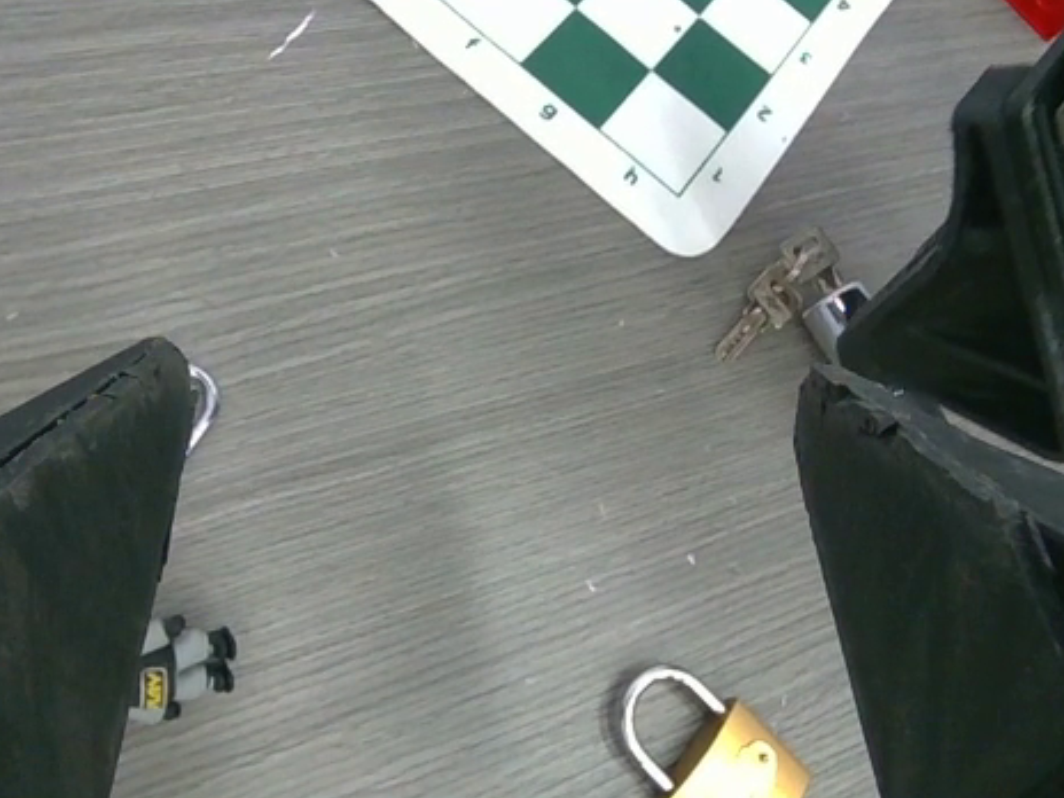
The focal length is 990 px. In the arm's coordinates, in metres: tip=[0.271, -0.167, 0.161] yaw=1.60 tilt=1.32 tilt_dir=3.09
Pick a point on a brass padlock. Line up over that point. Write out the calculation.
Brass padlock: at (746, 767)
Where the gripper would land: (351, 550)
Error right in the picture ≈ 0.113 m
Error up in the picture ≈ -0.056 m
Picture right, in the arm's axes = (cos(yaw), sin(yaw)) = (cos(1.60), sin(1.60)) = (-0.029, 1.000)
Picture up, in the arm's axes = (-sin(yaw), cos(yaw)) = (-1.000, -0.029)
Move = error right × picture right + error up × picture up = 0.113 × (-0.029, 1.000) + (-0.056) × (-1.000, -0.029) = (0.053, 0.115) m
New position = tip + move = (0.271, -0.167) + (0.053, 0.115) = (0.324, -0.052) m
Distance to move = √(0.053² + 0.115²) = 0.127 m
Already lined up (within 0.02 m)? 0.127 ≥ 0.02, so no
